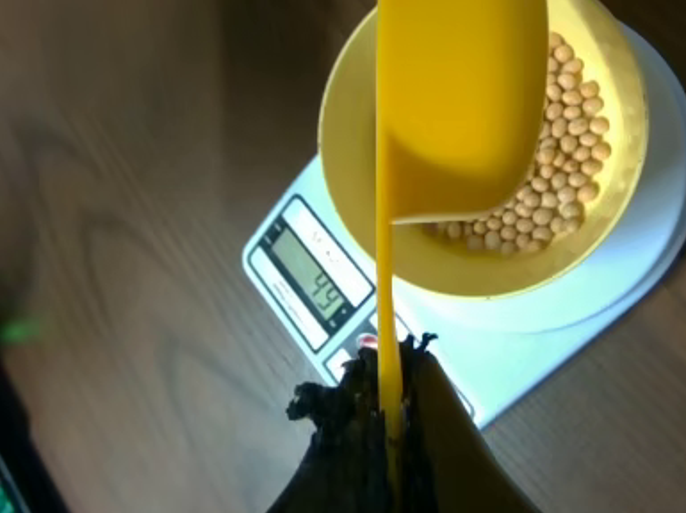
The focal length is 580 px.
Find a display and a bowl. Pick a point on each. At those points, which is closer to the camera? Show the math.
Display: pixel (287, 250), depth ≈ 31.2 cm
Bowl: pixel (455, 271), depth ≈ 22.2 cm
Depths: 22.2 < 31.2
Answer: bowl
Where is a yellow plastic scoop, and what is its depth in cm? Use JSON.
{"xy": [462, 13], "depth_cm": 10.2}
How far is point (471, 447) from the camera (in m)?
0.065
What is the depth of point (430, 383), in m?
0.081
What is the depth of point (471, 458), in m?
0.063
